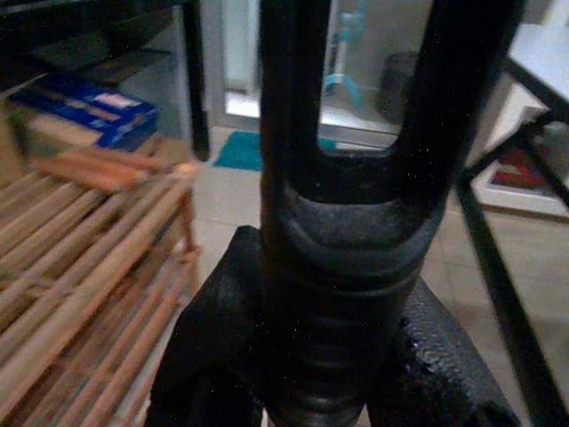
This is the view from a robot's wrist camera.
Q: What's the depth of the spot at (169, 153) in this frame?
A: 100.5 cm
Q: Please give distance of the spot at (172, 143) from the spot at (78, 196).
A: 48.0 cm
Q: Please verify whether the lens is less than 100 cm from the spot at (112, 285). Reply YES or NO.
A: YES
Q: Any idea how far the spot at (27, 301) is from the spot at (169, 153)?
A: 65.4 cm
